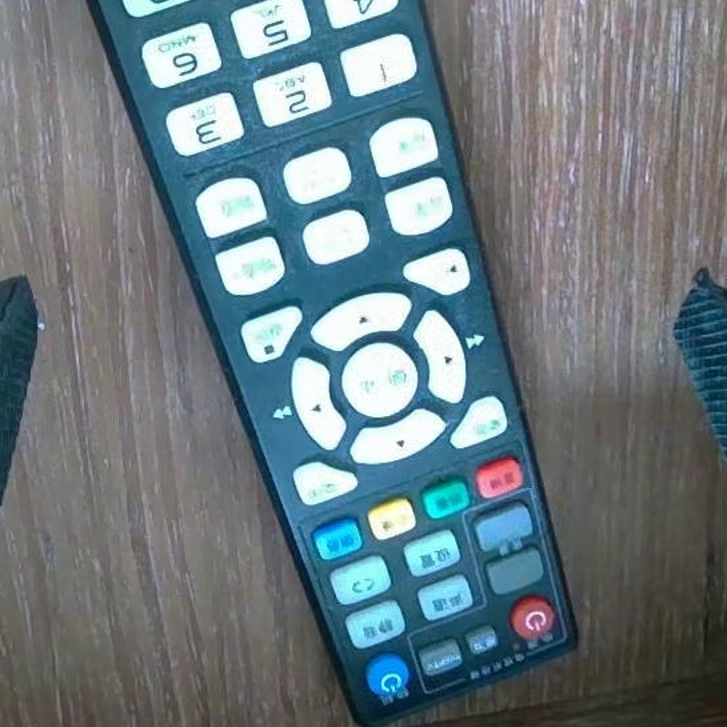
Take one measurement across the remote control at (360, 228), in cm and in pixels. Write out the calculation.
True size ≈ 4.8 cm
Edges: (193, 289), (465, 191)
Size in pixels = √((465 − 193)² + (289 − 191)²) = 289 px
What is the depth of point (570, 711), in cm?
19.3
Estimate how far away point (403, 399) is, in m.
0.152
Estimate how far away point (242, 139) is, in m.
0.136
